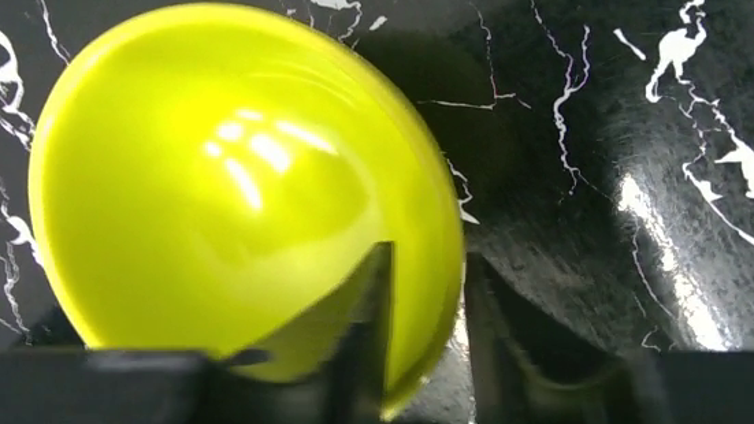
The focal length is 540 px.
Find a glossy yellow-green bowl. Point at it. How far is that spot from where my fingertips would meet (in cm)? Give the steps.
Where the fingertips would meet: pixel (425, 261), depth ≈ 14.9 cm
Glossy yellow-green bowl: pixel (225, 157), depth ≈ 16.6 cm
Forward = object depth − fingertip depth = 16.6 − 14.9 = 1.7 cm
Right of the fingertips ≈ -6.2 cm
Down from the fingertips ≈ -3.0 cm
Total distance = √(forward² + right² + down²) = √(1.7² + (-6.2)² + (-3.0)²) = 7.1 cm
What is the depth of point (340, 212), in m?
0.166
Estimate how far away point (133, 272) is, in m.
0.155
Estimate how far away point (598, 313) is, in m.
0.170
